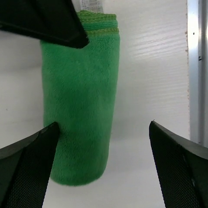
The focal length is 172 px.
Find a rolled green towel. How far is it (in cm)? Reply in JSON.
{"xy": [80, 86], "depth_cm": 15.0}
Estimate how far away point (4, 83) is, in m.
0.21
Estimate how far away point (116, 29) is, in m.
0.16
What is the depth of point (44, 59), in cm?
14.9
